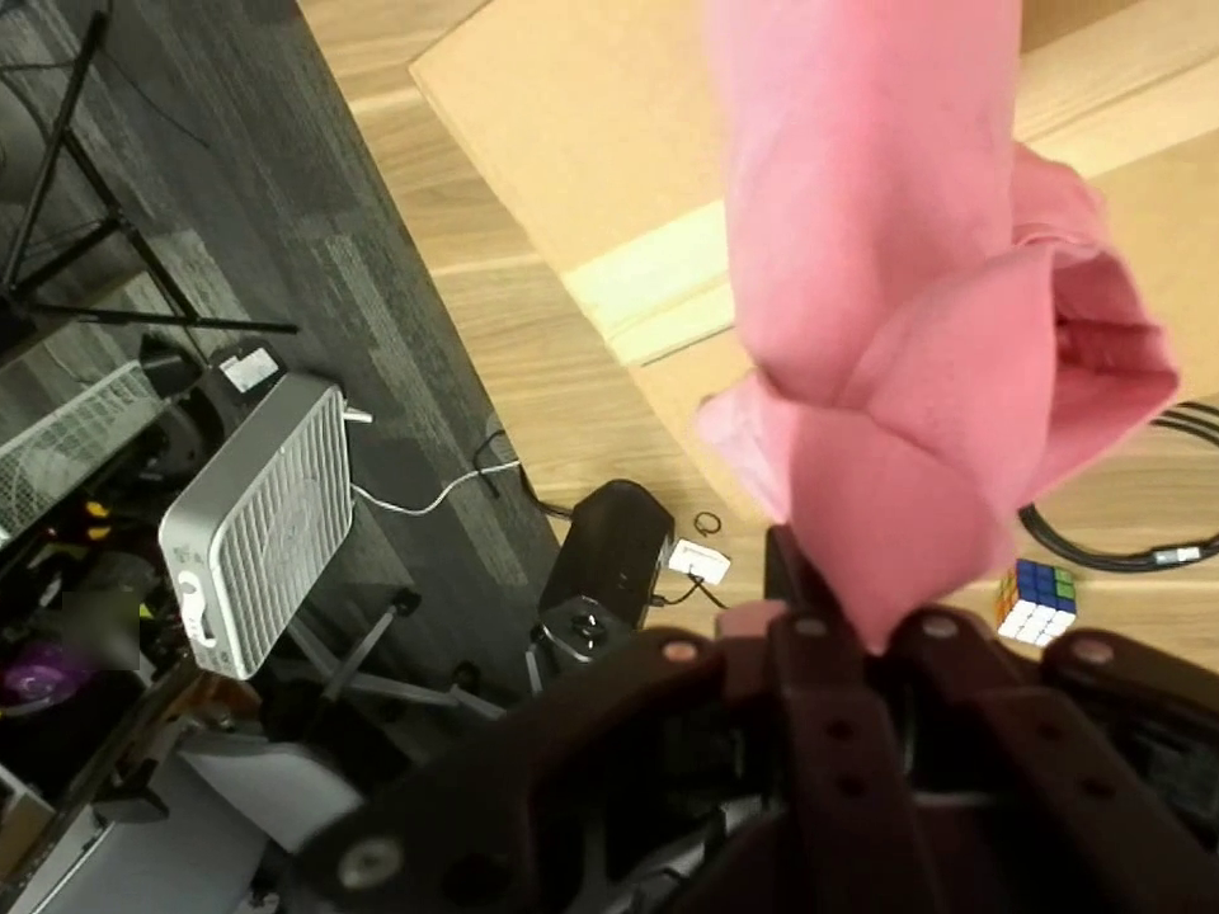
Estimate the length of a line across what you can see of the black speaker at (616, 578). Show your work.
True size ≈ 10.6 cm
Edges: (558, 557), (653, 592)
Size in pixels = √((653 − 558)² + (592 − 557)²) = 101 px
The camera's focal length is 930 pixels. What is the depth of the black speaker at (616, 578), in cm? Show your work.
Depth = focal length × true size / size in pixels = 930 × 10.6 / 101 = 97.6 cm
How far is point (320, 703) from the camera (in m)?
2.58
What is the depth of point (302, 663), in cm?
270.7
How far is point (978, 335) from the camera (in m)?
0.14
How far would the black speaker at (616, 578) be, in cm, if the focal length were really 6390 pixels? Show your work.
Depth = focal length × true size / size in pixels = 6390 × 10.6 / 101 = 670.6 cm
